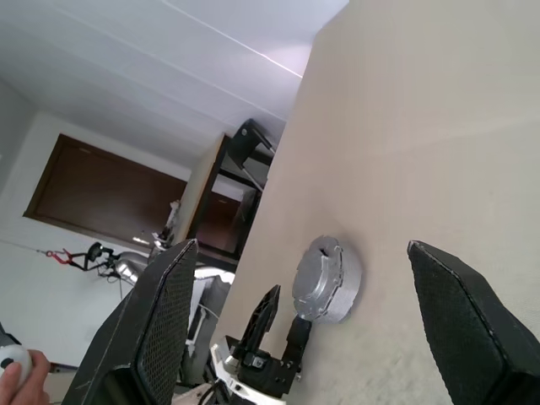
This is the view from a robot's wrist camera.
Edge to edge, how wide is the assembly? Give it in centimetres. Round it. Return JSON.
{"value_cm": 8}
